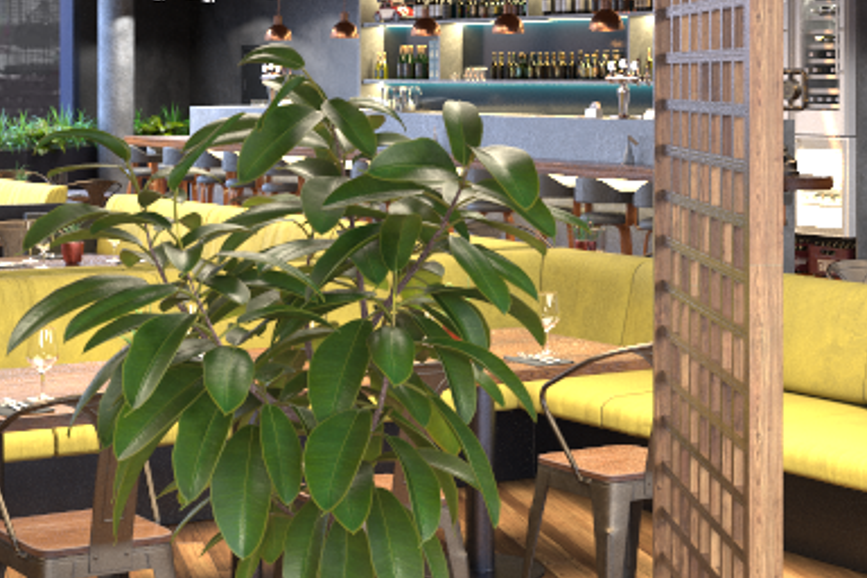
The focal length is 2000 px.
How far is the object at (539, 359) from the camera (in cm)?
661.0
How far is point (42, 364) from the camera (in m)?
5.777
